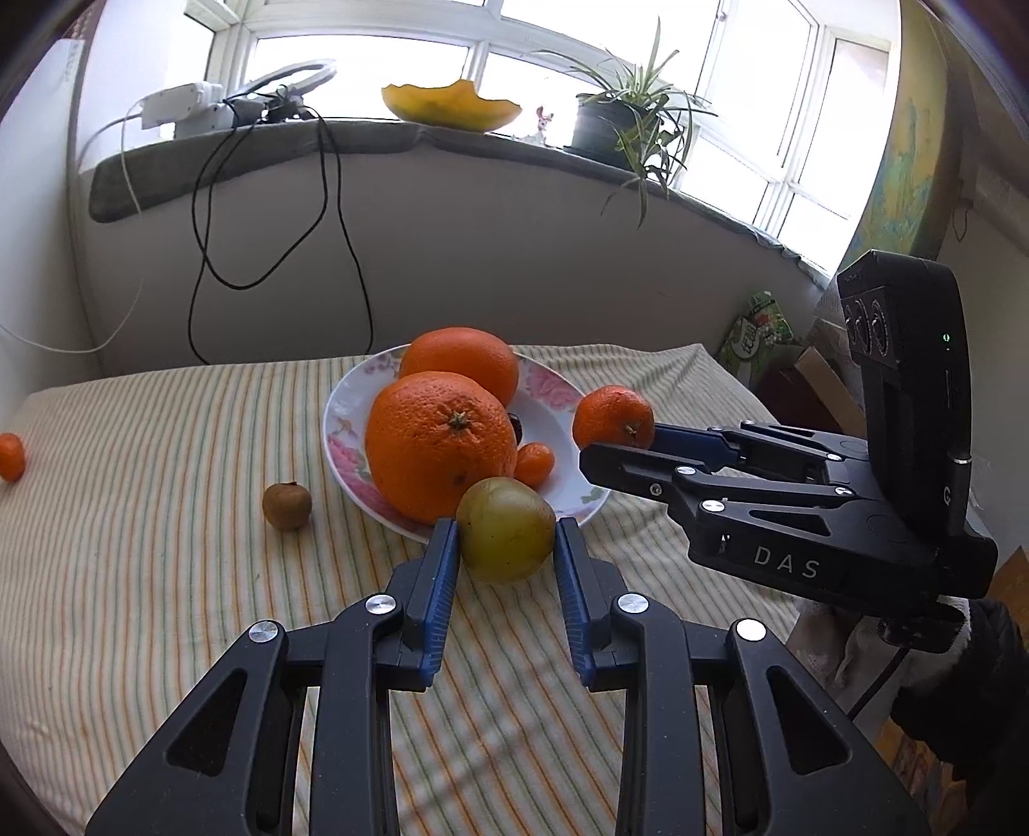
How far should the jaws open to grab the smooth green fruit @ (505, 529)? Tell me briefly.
2.8 cm or so.
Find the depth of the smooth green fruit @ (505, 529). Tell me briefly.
It's about 10.7 cm away.
